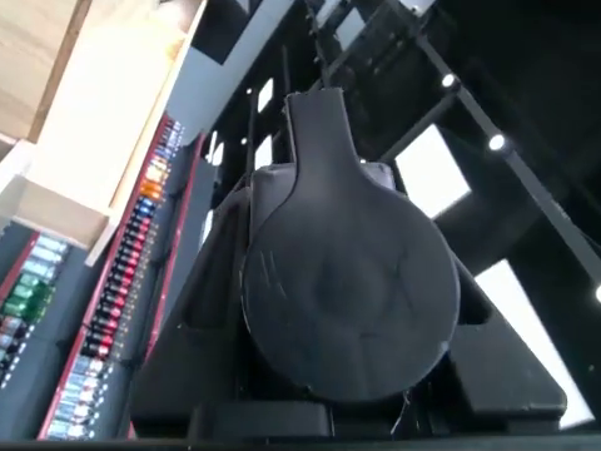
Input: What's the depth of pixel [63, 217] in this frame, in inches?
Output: Somewhere near 29.6 inches.
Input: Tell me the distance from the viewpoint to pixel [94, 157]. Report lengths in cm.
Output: I'd estimate 84.9 centimetres.
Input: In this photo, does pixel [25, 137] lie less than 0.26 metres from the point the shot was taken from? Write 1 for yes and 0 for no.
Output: 0
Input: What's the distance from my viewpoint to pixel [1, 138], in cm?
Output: Roughly 62.2 centimetres from the viewpoint.
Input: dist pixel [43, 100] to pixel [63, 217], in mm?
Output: Looks like 238 millimetres.
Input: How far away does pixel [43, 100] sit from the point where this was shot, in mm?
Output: Pixel [43, 100] sits about 605 millimetres away.
